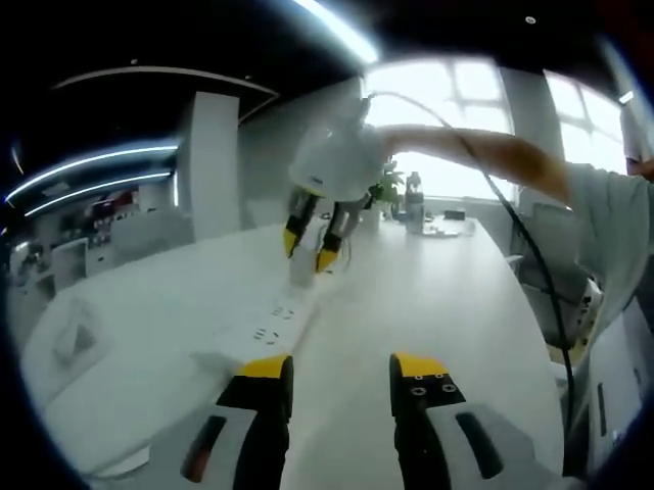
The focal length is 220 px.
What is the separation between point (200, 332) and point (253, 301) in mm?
93

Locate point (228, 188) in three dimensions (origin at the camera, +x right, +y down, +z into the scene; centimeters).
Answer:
(-141.2, -86.3, 249.0)

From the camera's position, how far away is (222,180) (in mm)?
2387

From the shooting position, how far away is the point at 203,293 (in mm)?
302

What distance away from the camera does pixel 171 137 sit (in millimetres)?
2129

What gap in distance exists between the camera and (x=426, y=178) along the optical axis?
1967 millimetres

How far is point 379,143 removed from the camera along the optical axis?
0.161 metres

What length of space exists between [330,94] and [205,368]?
2.970 metres

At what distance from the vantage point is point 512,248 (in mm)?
1614

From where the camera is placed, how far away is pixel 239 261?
1.460 feet

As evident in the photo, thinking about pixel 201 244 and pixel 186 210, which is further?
pixel 186 210

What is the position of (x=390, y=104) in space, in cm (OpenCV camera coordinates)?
(60.7, -167.0, 193.9)

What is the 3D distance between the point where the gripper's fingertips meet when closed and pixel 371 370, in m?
0.077

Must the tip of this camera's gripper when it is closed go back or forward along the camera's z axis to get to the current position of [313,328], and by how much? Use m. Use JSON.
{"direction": "forward", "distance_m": 0.109}

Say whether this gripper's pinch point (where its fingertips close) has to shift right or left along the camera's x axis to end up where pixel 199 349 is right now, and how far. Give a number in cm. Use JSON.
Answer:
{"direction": "left", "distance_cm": 14.4}

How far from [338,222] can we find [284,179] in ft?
9.579

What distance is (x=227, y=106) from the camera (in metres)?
2.098

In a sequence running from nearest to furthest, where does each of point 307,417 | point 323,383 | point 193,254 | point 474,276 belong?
point 307,417 < point 323,383 < point 474,276 < point 193,254

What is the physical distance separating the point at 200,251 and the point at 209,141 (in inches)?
94.58

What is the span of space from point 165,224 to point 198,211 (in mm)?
1665

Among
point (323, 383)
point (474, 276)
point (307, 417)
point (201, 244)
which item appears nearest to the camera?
point (307, 417)

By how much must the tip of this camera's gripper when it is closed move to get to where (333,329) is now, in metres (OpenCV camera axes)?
(0.000, 0.033, 0.107)

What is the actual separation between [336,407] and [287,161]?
3081mm

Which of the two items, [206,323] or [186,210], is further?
[186,210]

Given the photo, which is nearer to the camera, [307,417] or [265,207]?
[307,417]

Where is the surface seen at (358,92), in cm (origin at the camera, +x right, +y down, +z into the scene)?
(26.1, -194.3, 205.7)

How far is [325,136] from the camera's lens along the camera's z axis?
0.523ft
